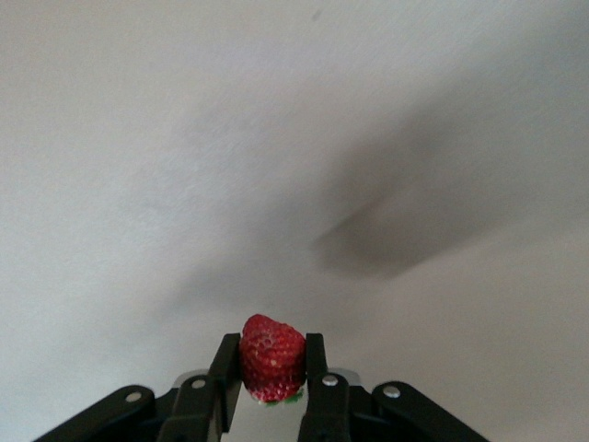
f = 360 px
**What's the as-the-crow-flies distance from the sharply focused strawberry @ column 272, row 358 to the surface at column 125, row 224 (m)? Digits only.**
0.132

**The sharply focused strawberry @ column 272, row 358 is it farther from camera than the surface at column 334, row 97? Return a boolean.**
false

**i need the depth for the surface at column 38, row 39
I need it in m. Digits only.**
0.172

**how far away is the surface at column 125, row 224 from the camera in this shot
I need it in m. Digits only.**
0.211

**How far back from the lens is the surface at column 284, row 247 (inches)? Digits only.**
7.7

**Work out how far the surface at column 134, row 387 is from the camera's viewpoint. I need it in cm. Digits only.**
11.3

